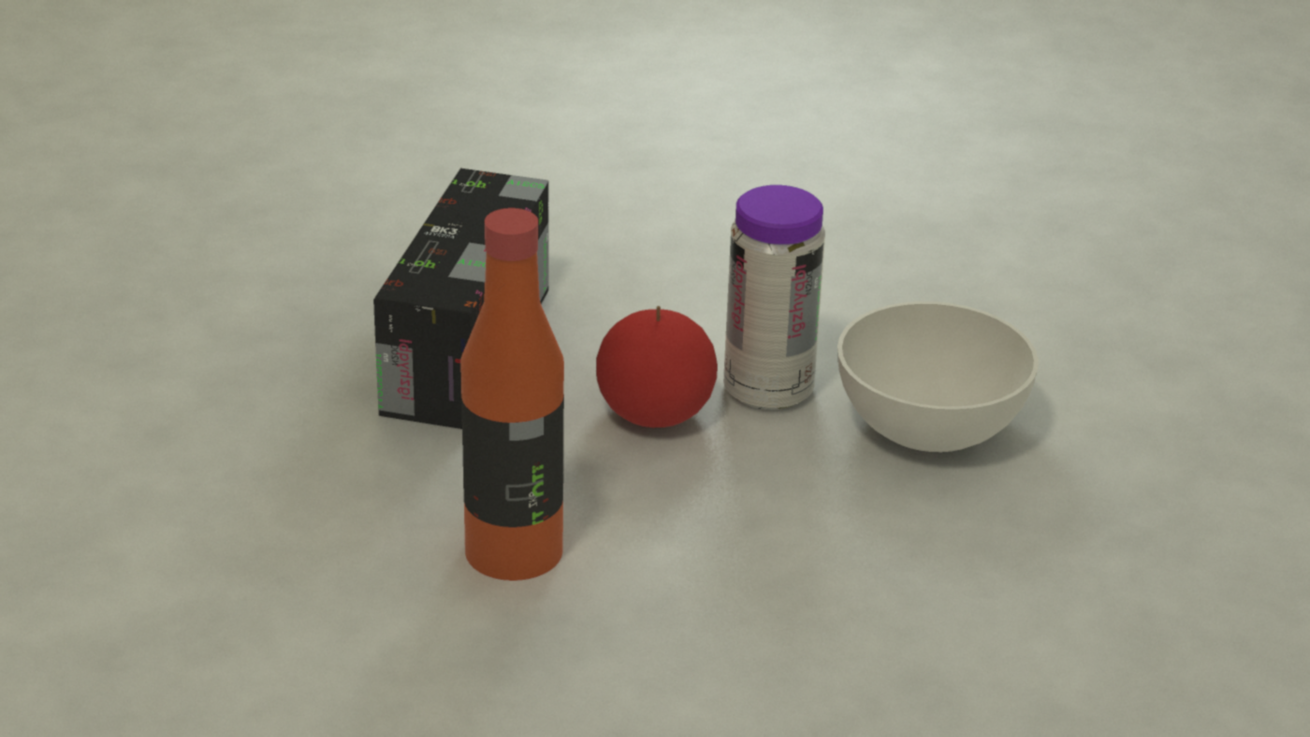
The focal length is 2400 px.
The distance separating the bowl @ (936, 373) and the bottle @ (513, 413) is roughly 0.37 m.
The scene depth at the jar @ (774, 296) is 1.55 m.
From the viewpoint of this photo, the box @ (444, 296) is 1.54 m away.
Between the bowl @ (936, 373) and the bottle @ (513, 413), the one that comes first in depth is the bottle.
The distance from the camera to pixel (575, 426) comes out to 1.59 m.
